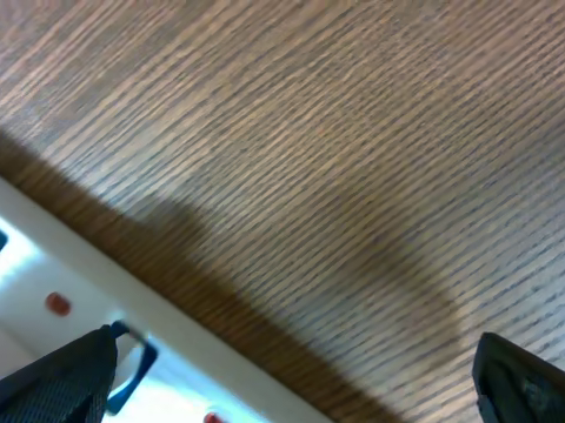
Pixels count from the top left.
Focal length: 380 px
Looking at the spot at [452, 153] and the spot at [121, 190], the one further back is the spot at [121, 190].
